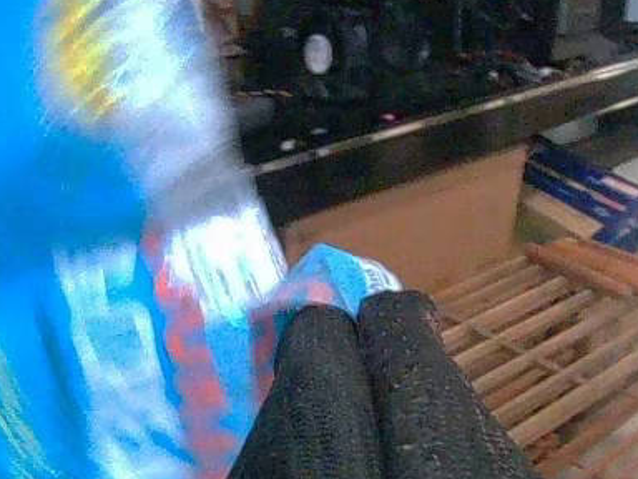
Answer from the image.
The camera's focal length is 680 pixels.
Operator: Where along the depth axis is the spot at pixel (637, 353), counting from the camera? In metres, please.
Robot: The spot at pixel (637, 353) is at a depth of 0.714 m.
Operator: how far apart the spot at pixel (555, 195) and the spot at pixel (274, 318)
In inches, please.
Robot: The spot at pixel (555, 195) and the spot at pixel (274, 318) sit about 40.8 in from each other.
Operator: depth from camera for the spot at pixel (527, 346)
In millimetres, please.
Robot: Relative to the camera, the spot at pixel (527, 346) sits at a depth of 771 mm.
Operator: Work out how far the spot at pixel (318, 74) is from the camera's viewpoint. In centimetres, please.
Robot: The spot at pixel (318, 74) is at a depth of 86.7 cm.
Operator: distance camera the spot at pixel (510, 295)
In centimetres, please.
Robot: Seen from the camera, the spot at pixel (510, 295) lies at a depth of 86.4 cm.
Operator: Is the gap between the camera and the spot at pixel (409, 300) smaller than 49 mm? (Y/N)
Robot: N
